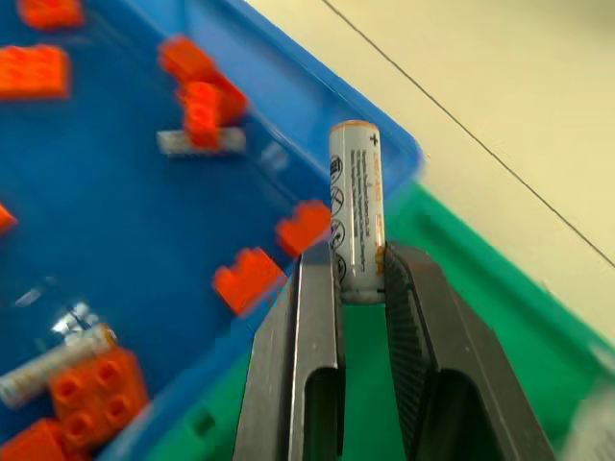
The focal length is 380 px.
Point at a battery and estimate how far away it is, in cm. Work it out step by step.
Position in the image: (357, 211)
Edge pixels: (333, 212), (384, 211)
Size in the image = √((384 − 333)² + (212 − 211)²) = 51 px
Actual size ≈ 1.3 cm
Depth = focal length × actual size / size in the image = 380 × 1.3 / 51 = 9.7 cm
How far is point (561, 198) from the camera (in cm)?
26.8
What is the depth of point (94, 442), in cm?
14.8
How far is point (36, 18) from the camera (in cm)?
24.4
